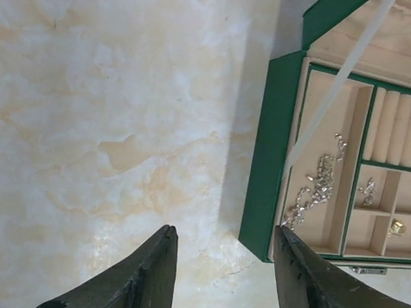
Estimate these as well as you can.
> In the left-right direction, how far is the white ribbon at column 345, row 71 from the fingers? In centimeters, please. Return JSON. Use signs: + is right.
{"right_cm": 9.5}
> How far is the white ribbon at column 345, row 71 in front of your fingers, counting only the direction they point? In centimeters, please. Return JSON.
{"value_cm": 17.5}
